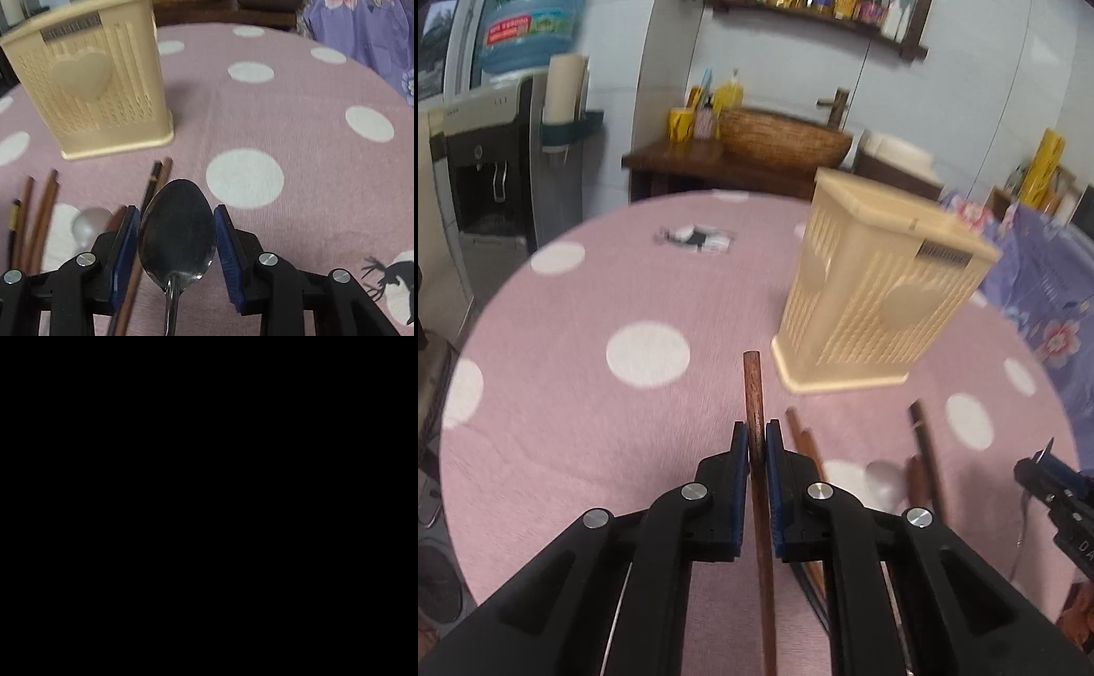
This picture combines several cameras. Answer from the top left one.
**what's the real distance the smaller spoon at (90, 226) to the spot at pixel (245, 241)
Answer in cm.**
15.4 cm.

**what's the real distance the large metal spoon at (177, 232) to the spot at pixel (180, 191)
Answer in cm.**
1.9 cm.

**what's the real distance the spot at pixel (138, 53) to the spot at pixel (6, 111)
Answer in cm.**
36.9 cm.

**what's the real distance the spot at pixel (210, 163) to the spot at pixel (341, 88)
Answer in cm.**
23.8 cm.

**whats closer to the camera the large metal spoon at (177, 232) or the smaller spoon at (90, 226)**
The large metal spoon.

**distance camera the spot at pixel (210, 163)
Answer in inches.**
9.4 in.

